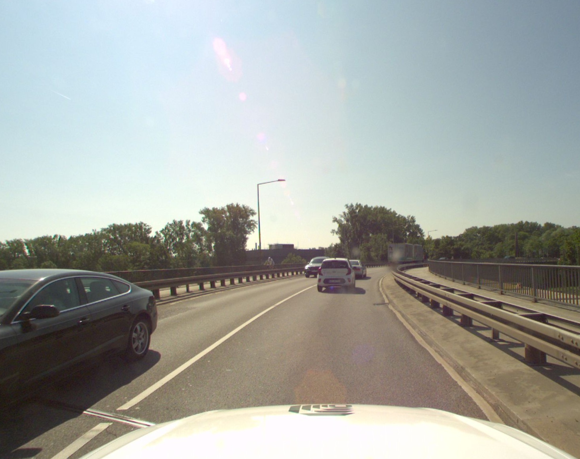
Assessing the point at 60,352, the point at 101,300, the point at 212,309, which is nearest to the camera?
the point at 60,352

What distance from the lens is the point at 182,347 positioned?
6.41 m

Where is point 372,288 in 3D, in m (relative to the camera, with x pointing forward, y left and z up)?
(17.83, -3.91, -2.71)

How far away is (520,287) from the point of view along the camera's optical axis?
35.2ft

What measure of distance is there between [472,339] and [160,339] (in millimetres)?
5100

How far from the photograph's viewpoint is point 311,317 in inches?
365

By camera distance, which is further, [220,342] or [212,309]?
[212,309]

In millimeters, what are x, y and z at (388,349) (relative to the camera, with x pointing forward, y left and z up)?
(5993, -1581, -1876)

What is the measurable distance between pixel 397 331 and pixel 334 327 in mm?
1276

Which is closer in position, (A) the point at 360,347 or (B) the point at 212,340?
(A) the point at 360,347

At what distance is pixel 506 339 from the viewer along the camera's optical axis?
5.63m

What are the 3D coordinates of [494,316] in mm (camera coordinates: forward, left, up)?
(5094, -2833, -1177)

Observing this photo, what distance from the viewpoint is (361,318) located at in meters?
8.97

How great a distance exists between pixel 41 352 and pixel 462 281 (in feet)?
56.3

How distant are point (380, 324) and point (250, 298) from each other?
6936 millimetres

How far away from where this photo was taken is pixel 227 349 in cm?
625

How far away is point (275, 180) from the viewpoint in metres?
36.0

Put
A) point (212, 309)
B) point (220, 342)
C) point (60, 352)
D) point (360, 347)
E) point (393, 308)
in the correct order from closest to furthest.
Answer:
point (60, 352)
point (360, 347)
point (220, 342)
point (393, 308)
point (212, 309)

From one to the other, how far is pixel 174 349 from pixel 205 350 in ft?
1.87

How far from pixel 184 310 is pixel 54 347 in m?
6.83

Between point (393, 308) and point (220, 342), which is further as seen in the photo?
point (393, 308)

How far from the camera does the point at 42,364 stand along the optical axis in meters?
4.06

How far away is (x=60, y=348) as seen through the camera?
4.29 m
